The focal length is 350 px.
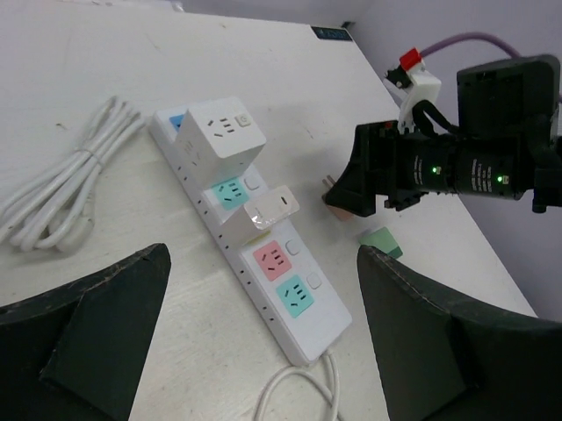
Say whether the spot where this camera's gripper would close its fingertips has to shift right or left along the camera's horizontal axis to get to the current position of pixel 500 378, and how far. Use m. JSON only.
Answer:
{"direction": "right", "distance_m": 0.043}

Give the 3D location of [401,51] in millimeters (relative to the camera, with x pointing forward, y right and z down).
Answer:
(706, 263, -336)

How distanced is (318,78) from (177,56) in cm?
24.6

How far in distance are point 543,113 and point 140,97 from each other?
38.6 cm

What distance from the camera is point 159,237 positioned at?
0.335m

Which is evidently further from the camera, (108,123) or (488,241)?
(488,241)

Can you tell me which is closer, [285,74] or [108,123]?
[108,123]

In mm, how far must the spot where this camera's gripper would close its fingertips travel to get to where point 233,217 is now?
168

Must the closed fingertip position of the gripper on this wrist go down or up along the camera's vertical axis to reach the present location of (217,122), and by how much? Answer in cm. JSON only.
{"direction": "up", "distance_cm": 10.0}

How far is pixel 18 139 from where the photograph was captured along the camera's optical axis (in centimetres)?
31.0

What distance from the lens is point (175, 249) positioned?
0.338 meters

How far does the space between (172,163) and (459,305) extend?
333 mm

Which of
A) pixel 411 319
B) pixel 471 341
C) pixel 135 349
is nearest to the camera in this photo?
pixel 471 341

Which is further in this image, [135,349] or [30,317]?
[135,349]

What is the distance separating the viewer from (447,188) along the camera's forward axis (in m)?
0.335

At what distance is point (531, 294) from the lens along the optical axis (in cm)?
64.4

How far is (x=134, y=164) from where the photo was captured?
355 millimetres

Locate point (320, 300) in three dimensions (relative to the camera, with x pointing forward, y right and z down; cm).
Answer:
(35.9, 4.8, 9.0)

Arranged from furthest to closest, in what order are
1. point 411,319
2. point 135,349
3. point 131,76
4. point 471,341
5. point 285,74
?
point 285,74 → point 131,76 → point 135,349 → point 411,319 → point 471,341

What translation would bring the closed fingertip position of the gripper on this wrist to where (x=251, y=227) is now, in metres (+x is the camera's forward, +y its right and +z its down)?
(0.147, -0.014, -0.005)

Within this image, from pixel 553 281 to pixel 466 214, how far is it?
7.51 inches

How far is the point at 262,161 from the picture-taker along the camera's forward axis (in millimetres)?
443

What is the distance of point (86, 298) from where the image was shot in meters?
0.088

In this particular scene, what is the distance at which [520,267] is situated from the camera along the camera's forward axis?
64.7 centimetres

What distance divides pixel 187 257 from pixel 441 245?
416 mm

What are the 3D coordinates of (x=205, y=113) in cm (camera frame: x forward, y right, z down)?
(31.2, -6.2, -9.1)

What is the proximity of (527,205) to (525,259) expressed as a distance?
10.4 centimetres
